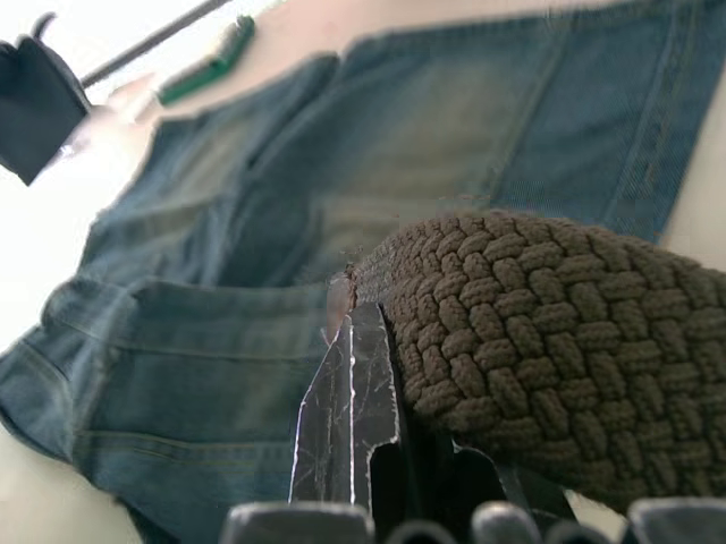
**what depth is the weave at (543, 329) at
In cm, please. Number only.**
6.2

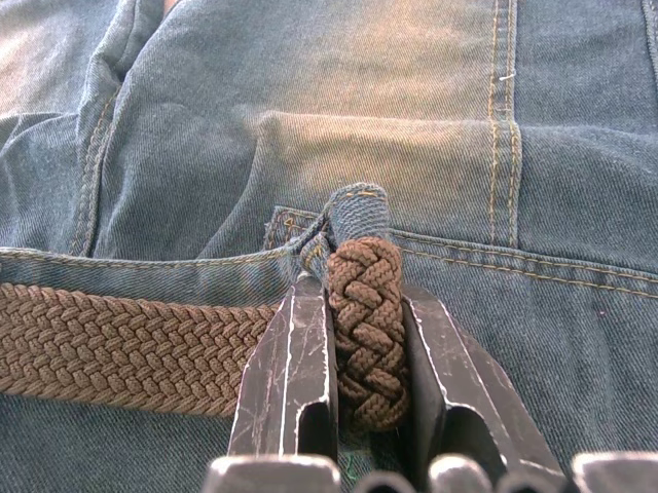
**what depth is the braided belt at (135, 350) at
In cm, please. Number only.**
10.4

